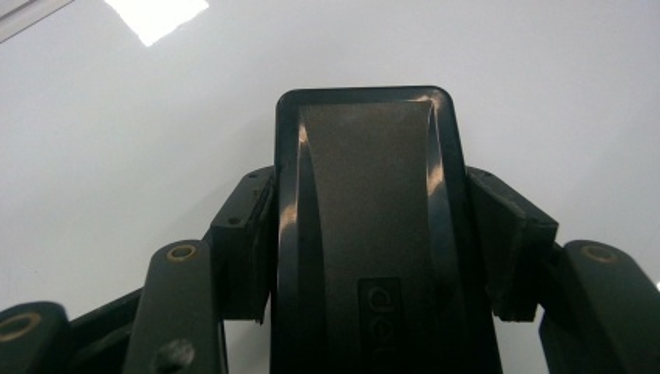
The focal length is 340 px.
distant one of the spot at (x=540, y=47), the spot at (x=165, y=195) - the spot at (x=540, y=47)
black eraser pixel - (x=366, y=234)
